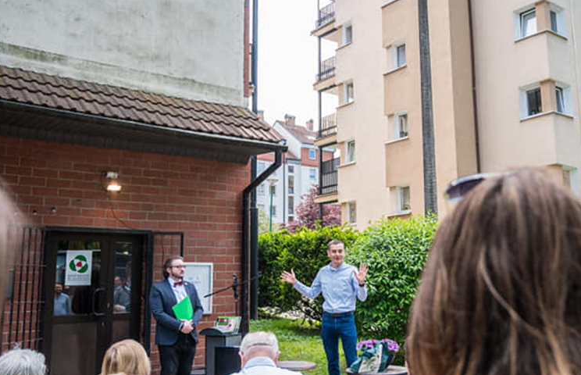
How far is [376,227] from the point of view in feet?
36.9

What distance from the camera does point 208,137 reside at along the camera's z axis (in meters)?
8.44

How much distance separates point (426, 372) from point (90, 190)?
7.99 meters

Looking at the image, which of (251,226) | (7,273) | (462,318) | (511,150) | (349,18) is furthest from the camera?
(349,18)

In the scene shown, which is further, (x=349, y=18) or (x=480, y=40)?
(x=349, y=18)

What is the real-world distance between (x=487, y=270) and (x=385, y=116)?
19340 mm

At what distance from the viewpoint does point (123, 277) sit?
8660mm

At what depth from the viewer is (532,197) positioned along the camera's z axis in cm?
102

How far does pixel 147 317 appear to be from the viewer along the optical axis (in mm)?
8576

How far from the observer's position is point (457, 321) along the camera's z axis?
1008 mm

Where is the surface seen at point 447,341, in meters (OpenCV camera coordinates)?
(0.28, 0.28, 1.01)

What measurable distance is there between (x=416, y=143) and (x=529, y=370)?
713 inches

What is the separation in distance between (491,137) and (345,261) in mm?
8632

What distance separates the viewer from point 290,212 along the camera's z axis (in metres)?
65.2

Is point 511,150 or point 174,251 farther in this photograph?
point 511,150

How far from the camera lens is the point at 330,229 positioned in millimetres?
15758

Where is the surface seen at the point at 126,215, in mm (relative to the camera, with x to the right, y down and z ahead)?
(-2368, 404, 8665)

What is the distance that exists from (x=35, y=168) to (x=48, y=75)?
4.47 ft

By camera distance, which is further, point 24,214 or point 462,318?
point 24,214

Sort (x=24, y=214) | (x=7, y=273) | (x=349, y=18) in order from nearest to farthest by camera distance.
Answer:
(x=7, y=273) < (x=24, y=214) < (x=349, y=18)

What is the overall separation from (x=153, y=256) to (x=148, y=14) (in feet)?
12.8

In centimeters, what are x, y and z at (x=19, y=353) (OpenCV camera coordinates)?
(-166, 102, 373)

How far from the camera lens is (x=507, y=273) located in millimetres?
973
